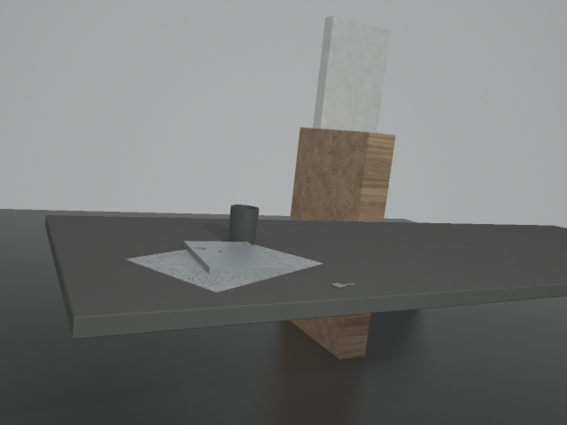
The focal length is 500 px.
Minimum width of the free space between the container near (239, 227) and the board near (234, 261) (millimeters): 7 mm
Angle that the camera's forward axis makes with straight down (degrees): 81°
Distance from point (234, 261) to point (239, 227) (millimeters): 181 mm
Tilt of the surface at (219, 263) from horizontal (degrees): 1°
